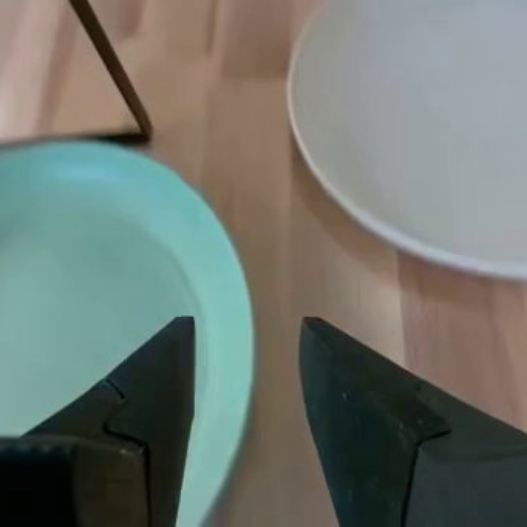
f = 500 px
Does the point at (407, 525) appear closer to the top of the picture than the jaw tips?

No.

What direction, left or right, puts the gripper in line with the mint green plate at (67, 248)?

That's left.

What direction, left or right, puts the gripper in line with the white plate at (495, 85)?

That's right.

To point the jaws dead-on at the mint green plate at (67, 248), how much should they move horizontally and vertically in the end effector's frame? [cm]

You'd move 8.1 centimeters left and 2.7 centimeters down.

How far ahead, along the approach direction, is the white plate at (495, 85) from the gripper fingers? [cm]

The white plate at (495, 85): 14.5 centimeters.

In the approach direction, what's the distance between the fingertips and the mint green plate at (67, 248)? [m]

0.137 meters ahead.

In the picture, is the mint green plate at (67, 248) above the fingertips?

Yes.

